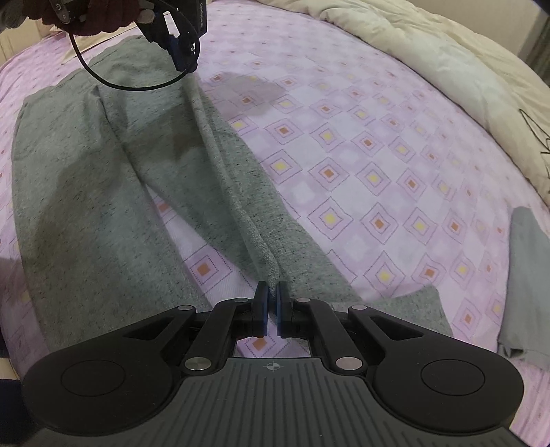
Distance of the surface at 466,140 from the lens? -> It's 37.0 centimetres away.
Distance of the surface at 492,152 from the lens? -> It's 37.6 centimetres away.
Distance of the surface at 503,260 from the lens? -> It's 27.3 centimetres away.
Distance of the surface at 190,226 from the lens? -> It's 24.2 centimetres away.
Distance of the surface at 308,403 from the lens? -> It's 4.9 centimetres away.
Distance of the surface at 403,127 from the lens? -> It's 34.5 centimetres away.
